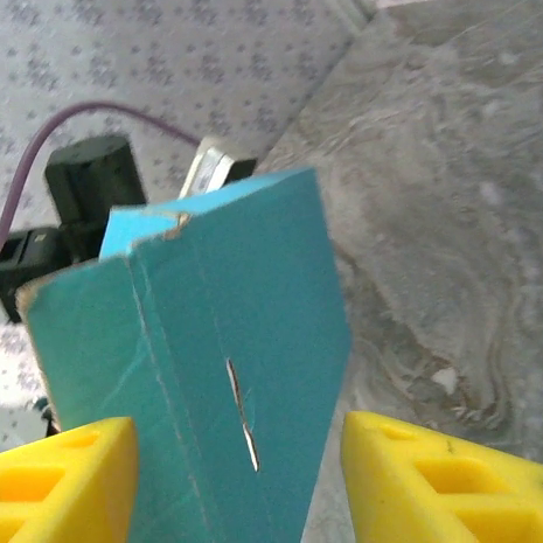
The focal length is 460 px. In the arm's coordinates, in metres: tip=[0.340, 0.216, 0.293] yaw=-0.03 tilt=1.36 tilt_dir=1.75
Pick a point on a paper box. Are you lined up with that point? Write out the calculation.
Paper box: at (208, 289)
Where the gripper would land if it went straight down: right of the image
Gap right in the image ≈ -0.006 m
Gap up in the image ≈ 0.044 m
Image right, in the arm's axes = (cos(yaw), sin(yaw)) = (cos(-0.03), sin(-0.03)) = (1.000, -0.030)
Image up, in the arm's axes = (-sin(yaw), cos(yaw)) = (0.030, 1.000)
Move = gap right · image right + gap up · image up = -0.006 · (1.000, -0.030) + 0.044 · (0.030, 1.000) = (-0.005, 0.044) m
New position = tip + move = (0.340, 0.216) + (-0.005, 0.044) = (0.335, 0.260) m
Length of the move = √((-0.005)² + 0.044²) = 0.044 m
Lined up (within 0.02 m)? 0.044 ≥ 0.02, so no
